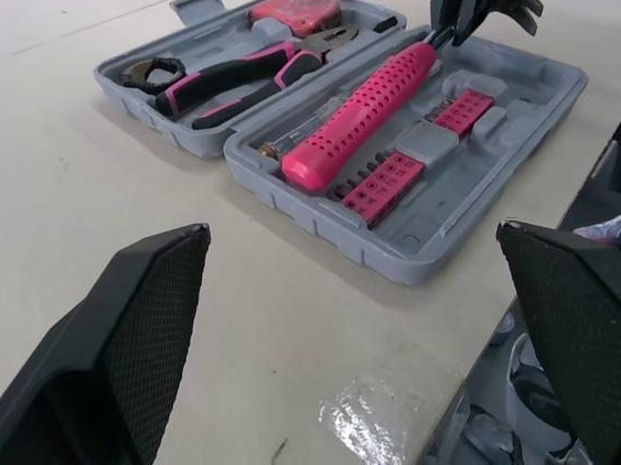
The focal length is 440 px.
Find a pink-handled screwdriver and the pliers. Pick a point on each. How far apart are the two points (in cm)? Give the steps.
Pink-handled screwdriver: pixel (312, 164), depth ≈ 18.9 cm
Pliers: pixel (285, 62), depth ≈ 28.6 cm
Difference across the image ≈ 7.9 cm
Depth difference = 28.6 - 18.9 = 9.7 cm
Straight-line distance = √(difference across the image² + depth difference²) = √(7.9² + 9.7²) = 12.5 cm
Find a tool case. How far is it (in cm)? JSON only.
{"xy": [533, 89], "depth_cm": 26.6}
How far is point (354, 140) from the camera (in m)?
0.202
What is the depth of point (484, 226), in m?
0.190
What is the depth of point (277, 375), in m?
0.147
